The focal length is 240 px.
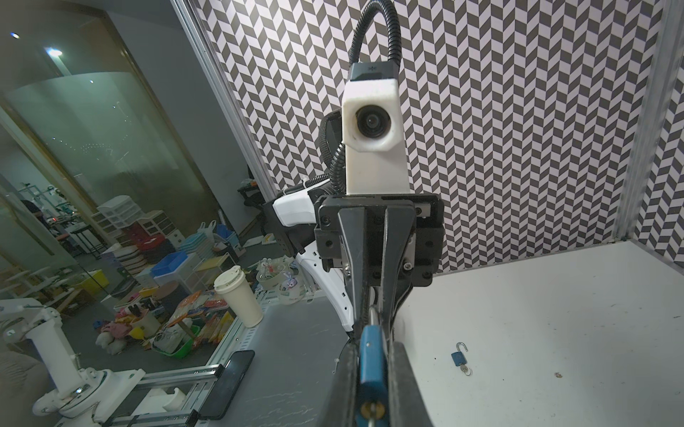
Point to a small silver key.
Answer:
(371,423)

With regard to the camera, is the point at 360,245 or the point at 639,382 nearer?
the point at 360,245

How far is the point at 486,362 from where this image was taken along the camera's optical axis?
1.716ft

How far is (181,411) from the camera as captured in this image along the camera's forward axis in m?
0.596

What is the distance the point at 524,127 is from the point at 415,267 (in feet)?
1.970

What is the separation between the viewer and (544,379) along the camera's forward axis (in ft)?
1.530

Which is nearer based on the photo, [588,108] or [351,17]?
[351,17]

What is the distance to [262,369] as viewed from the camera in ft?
2.143

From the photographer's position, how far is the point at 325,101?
601mm

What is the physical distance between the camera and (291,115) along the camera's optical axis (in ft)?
2.036

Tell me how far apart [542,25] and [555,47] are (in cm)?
5.3

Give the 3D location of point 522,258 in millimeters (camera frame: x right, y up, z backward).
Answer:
(496, -94, -769)

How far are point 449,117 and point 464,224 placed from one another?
295mm

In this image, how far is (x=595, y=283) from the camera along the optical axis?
0.610 meters

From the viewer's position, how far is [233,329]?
2.667ft

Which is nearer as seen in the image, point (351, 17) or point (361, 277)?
point (361, 277)

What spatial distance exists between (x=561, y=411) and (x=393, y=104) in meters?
0.574

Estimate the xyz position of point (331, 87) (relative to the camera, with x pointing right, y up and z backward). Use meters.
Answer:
(-0.088, 0.322, -0.586)
